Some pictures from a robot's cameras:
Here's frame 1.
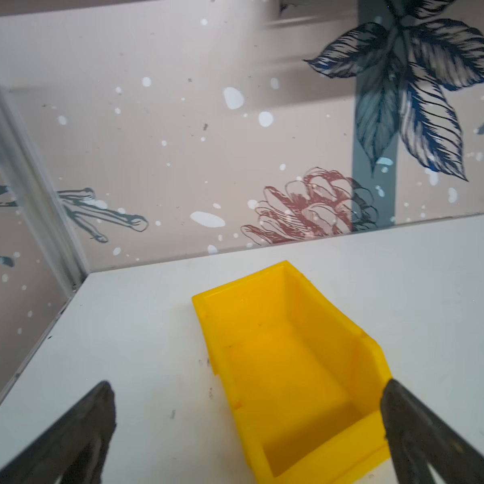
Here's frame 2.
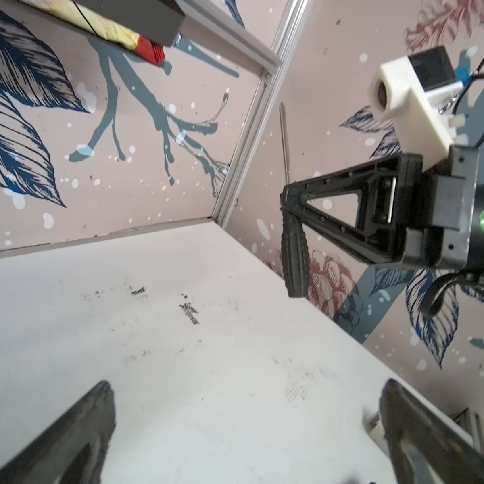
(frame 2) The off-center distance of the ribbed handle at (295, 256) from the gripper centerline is 3.8 cm to the right.
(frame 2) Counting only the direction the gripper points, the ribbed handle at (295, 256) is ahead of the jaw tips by 10.5 cm.
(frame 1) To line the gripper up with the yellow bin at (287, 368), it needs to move 4.8 cm to the right.
